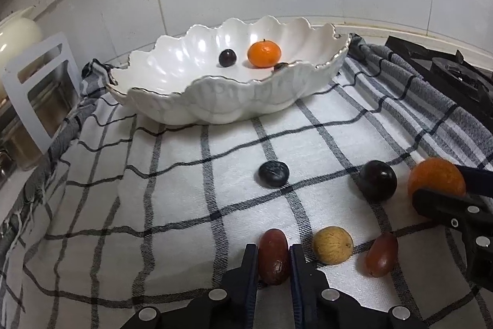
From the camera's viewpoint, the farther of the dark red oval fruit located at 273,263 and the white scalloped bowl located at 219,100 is the white scalloped bowl.
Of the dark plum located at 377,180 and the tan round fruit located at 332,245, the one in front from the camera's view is the tan round fruit.
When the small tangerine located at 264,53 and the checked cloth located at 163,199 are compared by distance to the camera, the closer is the checked cloth.
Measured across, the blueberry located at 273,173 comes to 2.1 cm.
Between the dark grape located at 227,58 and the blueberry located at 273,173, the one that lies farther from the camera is the dark grape.
